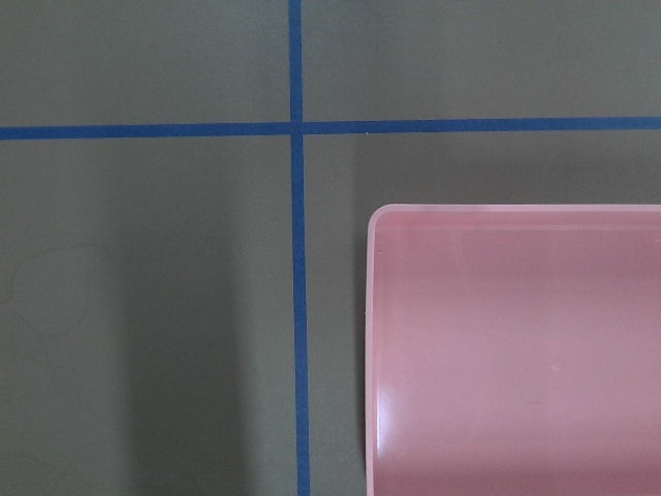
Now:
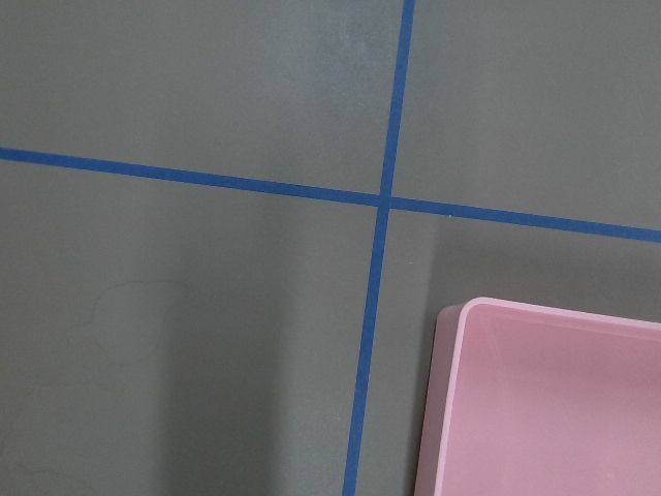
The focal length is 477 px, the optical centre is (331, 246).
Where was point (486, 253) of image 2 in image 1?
[409, 167]
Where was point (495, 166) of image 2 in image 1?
[407, 75]
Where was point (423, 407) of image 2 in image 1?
[365, 331]
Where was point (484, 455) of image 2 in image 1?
[431, 368]
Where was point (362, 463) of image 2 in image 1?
[311, 394]
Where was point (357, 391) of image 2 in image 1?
[297, 325]
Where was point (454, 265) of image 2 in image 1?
[378, 183]
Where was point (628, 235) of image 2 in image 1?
[552, 127]
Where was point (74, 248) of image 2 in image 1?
out of view
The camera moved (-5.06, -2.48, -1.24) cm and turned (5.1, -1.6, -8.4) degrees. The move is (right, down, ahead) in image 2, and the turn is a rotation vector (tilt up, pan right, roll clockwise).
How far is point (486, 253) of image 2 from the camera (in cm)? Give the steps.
Same point in image 1: (409, 167)
Lens distortion: small
Corrected for the turn = (409, 167) rotated by (-5.1, 1.6, 8.4) degrees = (429, 223)
Shift in x = 429 − 486 = -57 px
Pixels from centre = 429 − 331 = 98 px
Depth = (focal length × move right − pixels from centre × move ahead) ÷ shift = (477 × (-5.06) − 98 × (-1.24)) ÷ (-57) = (-2413.62 − (-121.52)) ÷ (-57) = -2292.1 ÷ (-57) = 40.2 cm
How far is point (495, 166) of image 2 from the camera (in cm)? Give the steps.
Same point in image 1: (407, 75)
Lens distortion: small
Corrected for the turn = (407, 75) rotated by (-5.1, 1.6, 8.4) degrees = (439, 134)
Shift in x = 439 − 495 = -56 px
Pixels from centre = 439 − 331 = 108 px
Depth = (focal length × move right − pixels from centre × move ahead) ÷ shift = (477 × (-5.06) − 108 × (-1.24)) ÷ (-56) = (-2413.62 − (-133.92)) ÷ (-56) = -2279.7 ÷ (-56) = 40.7 cm
